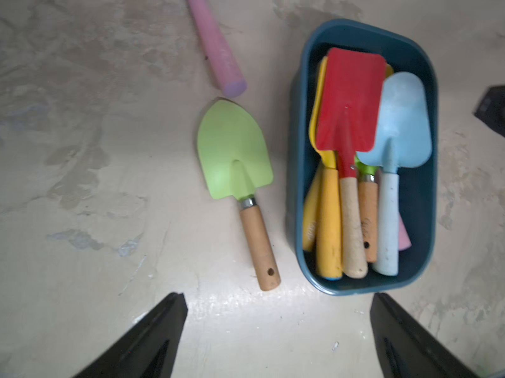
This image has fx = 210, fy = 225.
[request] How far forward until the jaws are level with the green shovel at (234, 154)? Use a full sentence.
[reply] In the gripper's forward direction, the gap from the tips to the green shovel at (234, 154) measures 0.156 meters.
